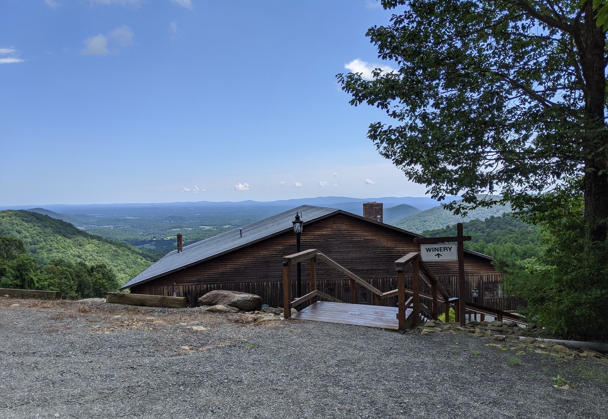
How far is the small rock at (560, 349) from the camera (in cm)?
608.6
